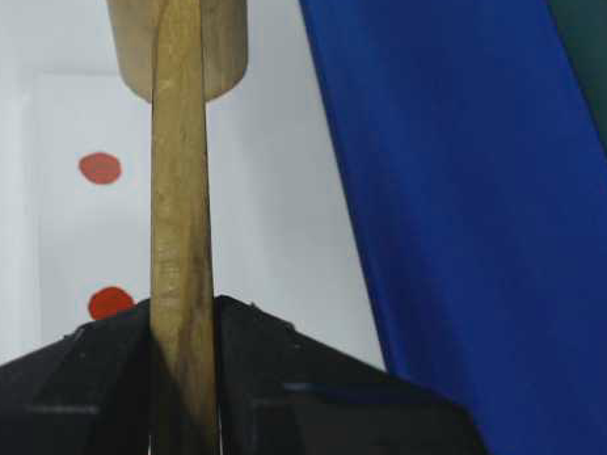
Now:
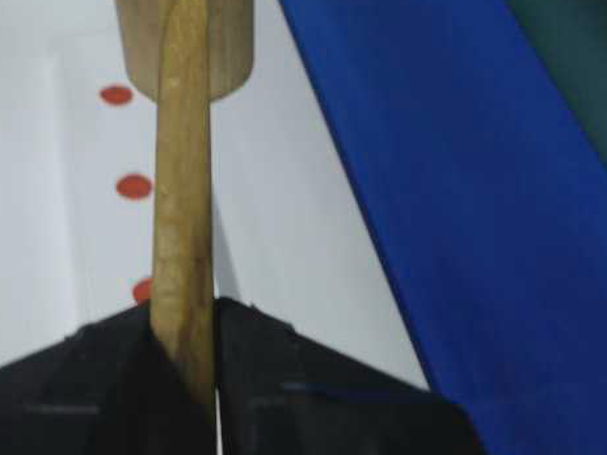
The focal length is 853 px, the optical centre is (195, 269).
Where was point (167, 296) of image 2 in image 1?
moved
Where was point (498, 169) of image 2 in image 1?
[535, 283]
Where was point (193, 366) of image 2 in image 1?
moved
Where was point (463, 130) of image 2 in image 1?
[499, 225]
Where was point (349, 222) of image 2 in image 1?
[357, 346]
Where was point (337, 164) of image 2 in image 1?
[349, 263]
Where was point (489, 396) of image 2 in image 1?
out of view
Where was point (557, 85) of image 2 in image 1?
out of view
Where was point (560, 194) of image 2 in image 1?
[602, 322]
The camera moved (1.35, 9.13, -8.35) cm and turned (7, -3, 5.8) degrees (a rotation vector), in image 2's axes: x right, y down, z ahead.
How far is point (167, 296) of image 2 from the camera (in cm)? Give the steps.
Same point in image 1: it moved, so can't triangulate
Depth by eye ≈ 14.1 cm
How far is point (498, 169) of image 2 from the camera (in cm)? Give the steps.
Same point in image 1: (535, 283)
Lens distortion: small
Without the rotation = (535, 283) rotated by (-7, 3, -5.8) degrees = (596, 351)
Disparity in y = 351 − 169 = 182 px
Pixels from centre = 351 − 269 = 82 px
Depth = (focal length × move down − pixels from centre × move ahead) ÷ disparity = (853 × 9.13 − 82 × (-8.35)) ÷ 182 = (7787.89 − (-684.7)) ÷ 182 = 8472.59 ÷ 182 = 46.6 cm
